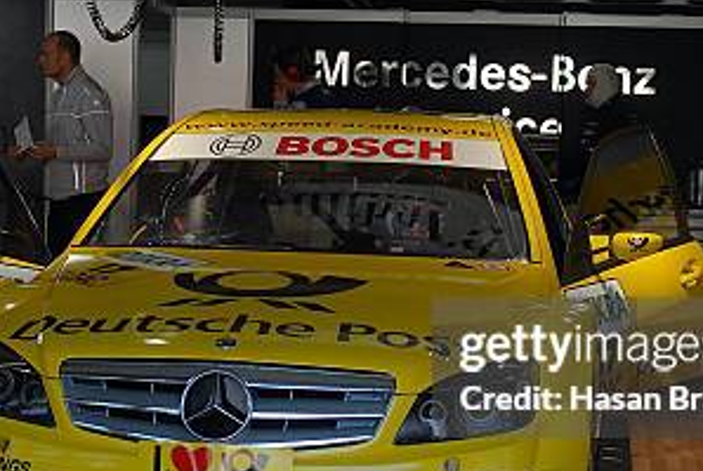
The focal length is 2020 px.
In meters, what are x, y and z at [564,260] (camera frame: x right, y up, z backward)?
(0.64, -0.07, -6.10)

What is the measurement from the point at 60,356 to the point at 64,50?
18.2 ft

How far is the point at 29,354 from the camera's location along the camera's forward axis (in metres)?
5.06

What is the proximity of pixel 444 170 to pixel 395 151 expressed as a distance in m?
0.19

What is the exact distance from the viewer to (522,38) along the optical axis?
1295 cm

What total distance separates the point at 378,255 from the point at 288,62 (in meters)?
4.72

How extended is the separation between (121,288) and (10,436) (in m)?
0.65

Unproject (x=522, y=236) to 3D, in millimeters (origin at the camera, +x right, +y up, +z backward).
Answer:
(519, -3, -6148)

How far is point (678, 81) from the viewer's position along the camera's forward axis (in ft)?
41.9

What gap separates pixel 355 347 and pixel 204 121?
6.60 ft

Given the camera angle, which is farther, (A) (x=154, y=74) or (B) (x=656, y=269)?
(A) (x=154, y=74)

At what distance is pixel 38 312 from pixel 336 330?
82 centimetres

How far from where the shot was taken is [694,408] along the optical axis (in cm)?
1032

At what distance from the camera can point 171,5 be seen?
12.6 metres

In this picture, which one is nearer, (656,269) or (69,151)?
(656,269)

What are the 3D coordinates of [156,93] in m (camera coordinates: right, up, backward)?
(-2.13, 1.56, -22.03)

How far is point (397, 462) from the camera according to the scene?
4817 mm

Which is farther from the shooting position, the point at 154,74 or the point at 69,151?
the point at 154,74

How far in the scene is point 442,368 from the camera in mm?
4949

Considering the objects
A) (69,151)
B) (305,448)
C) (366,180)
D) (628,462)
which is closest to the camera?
(305,448)

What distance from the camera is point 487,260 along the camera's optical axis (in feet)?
19.7

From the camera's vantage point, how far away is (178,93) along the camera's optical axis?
1247 centimetres

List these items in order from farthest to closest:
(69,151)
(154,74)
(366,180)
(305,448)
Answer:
1. (154,74)
2. (69,151)
3. (366,180)
4. (305,448)
